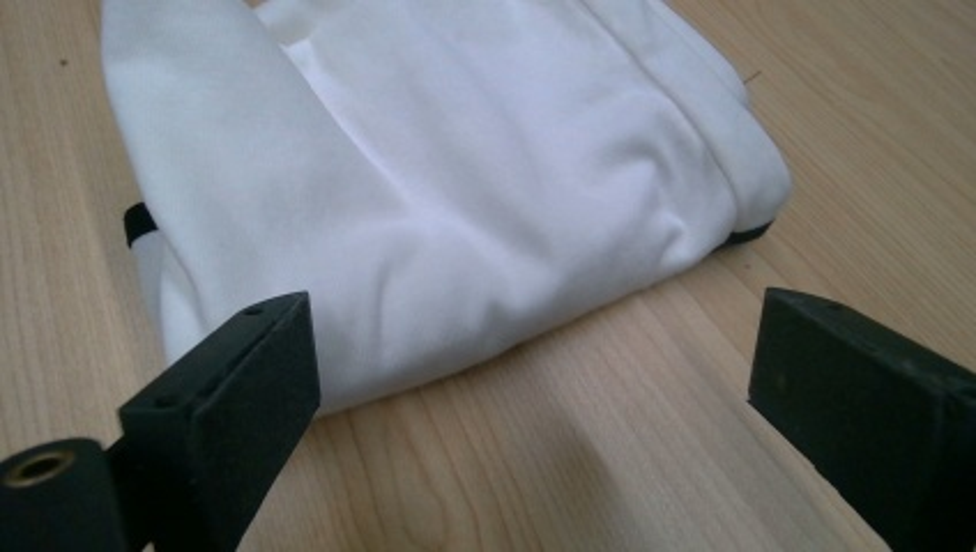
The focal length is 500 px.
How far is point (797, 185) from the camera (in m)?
0.187
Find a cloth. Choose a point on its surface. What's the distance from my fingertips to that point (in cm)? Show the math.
Where the fingertips would meet: at (526, 304), depth ~ 11.2 cm
Cloth: at (438, 182), depth ~ 13.4 cm
Ahead = object depth - fingertip depth = 13.4 - 11.2 = 2.2 cm
Right of the fingertips ~ -2.2 cm
Down from the fingertips ~ -3.1 cm
Distance = sqrt(ahead**2 + right**2 + down**2) = sqrt(2.2**2 + (-2.2)**2 + (-3.1)**2) = 4.4 cm
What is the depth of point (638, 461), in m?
0.130
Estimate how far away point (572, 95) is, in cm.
15.1
